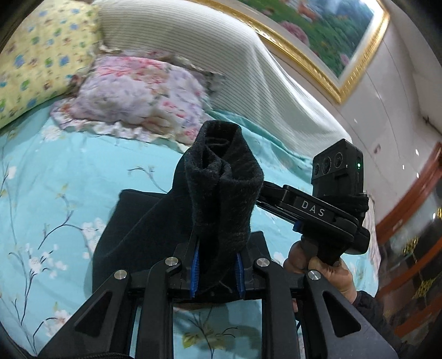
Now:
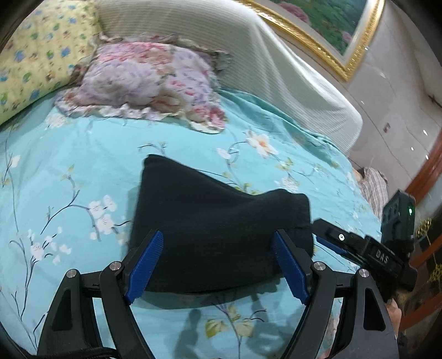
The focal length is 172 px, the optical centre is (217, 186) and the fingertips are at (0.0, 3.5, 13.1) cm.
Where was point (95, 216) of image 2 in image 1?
[88, 237]
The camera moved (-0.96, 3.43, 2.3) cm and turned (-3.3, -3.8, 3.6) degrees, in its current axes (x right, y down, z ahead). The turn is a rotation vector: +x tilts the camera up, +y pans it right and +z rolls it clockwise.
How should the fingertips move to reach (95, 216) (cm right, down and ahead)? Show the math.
In image 1: (88, 237)
Lens distortion: too large to triangulate
Estimated depth ≈ 18.2 cm
Right of the camera ≈ -16.1 cm
Down from the camera ≈ 3.9 cm
From the fingertips = (right, down, depth) - fingertips = (-16.1, 3.9, 18.2) - (0.0, 3.5, 13.1) = (-16.1, 0.4, 5.1) cm
Between the fingers? no
